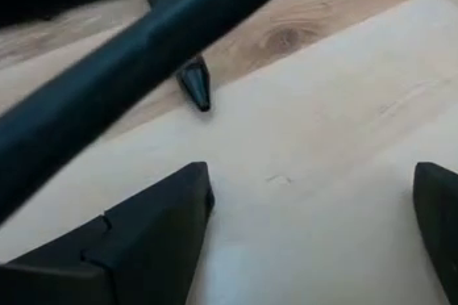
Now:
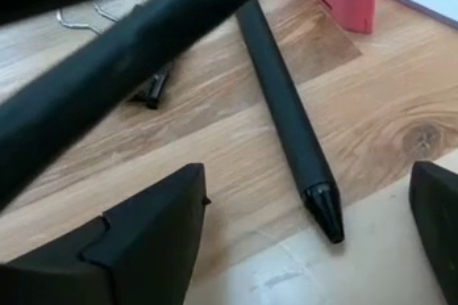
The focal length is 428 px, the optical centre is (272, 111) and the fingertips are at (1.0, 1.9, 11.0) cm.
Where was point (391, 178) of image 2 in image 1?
[254, 67]
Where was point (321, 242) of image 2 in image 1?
[194, 114]
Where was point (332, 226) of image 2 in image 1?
[201, 98]
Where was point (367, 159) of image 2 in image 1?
[237, 55]
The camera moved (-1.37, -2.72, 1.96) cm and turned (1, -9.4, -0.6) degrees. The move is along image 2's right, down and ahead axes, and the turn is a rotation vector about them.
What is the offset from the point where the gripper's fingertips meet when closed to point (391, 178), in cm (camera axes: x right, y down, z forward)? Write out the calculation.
In image 1: (254, 67)
Lens distortion: small
Without the rotation = (254, 67) rotated by (-1, 9.4, 0.6) degrees = (325, 74)
Parallax in y = 74 - 178 = -104 px
Pixels from centre = 74 - 111 = -37 px
Depth = (focal length * move down - pixels from centre * move ahead) / parallax = (428 * (-2.72) - (-37) * 1.96) / (-104) = (-1164.16 - (-72.52)) / (-104) = -1091.64 / (-104) = 10.5 cm
Right of the camera = (x - centre x) * depth / focal length = (391 - 272) * 10.5 / 428 = 2.9 cm
Down from the camera = (y - centre y) * depth / focal length = (178 - 111) * 10.5 / 428 = 1.6 cm
Offset = (right, down, depth) - fingertips = (2.9, 1.6, 10.5) - (1.0, 1.9, 11.0) = (1.9, -0.3, -0.5) cm
Would closing now pinch that exact spot? yes
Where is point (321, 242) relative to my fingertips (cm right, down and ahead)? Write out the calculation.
In image 1: (194, 114)
Lens distortion: small
Without the rotation = (194, 114) rotated by (-1, 9.4, 0.6) degrees = (265, 121)
Parallax in y = 121 - 242 = -121 px
Pixels from centre = 121 - 111 = 10 px
Depth = (focal length * move down - pixels from centre * move ahead) / parallax = (428 * (-2.72) - 10 * 1.96) / (-121) = (-1164.16 - 19.6) / (-121) = -1183.76 / (-121) = 9.8 cm
Right of the camera = (x - centre x) * depth / focal length = (321 - 272) * 9.8 / 428 = 1.1 cm
Down from the camera = (y - centre y) * depth / focal length = (242 - 111) * 9.8 / 428 = 3.0 cm
Offset = (right, down, depth) - fingertips = (1.1, 3.0, 9.8) - (1.0, 1.9, 11.0) = (0.1, 1.1, -1.2) cm
Would closing now pinch that exact spot? yes
